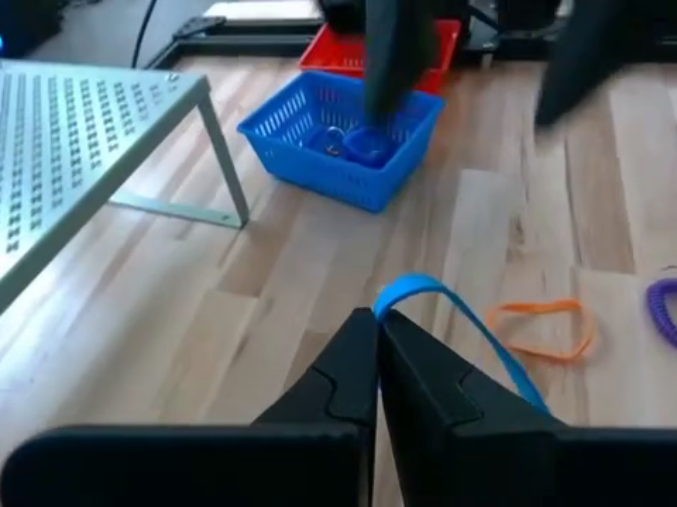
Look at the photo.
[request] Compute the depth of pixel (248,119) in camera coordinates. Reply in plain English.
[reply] Pixel (248,119) has a depth from the camera of 411 mm.
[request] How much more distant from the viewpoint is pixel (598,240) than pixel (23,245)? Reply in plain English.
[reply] The range offset of pixel (598,240) beyond pixel (23,245) is 130 mm.
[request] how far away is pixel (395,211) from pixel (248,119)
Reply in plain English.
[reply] As the crow flies, pixel (248,119) to pixel (395,211) is 156 mm.
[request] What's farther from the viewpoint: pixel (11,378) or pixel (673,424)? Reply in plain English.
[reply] Measured from the camera, the farther of pixel (11,378) and pixel (673,424) is pixel (11,378).
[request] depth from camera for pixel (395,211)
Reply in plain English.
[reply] The distance between the camera and pixel (395,211) comes out to 393 mm.
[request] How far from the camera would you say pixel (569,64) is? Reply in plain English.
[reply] Pixel (569,64) appears at a camera distance of 118 mm.
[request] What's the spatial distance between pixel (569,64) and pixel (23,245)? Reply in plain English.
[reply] The Euclidean distance from pixel (569,64) to pixel (23,245) measures 238 mm.
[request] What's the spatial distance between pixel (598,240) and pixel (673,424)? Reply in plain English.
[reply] The straight-line distance between pixel (598,240) and pixel (673,424) is 140 mm.
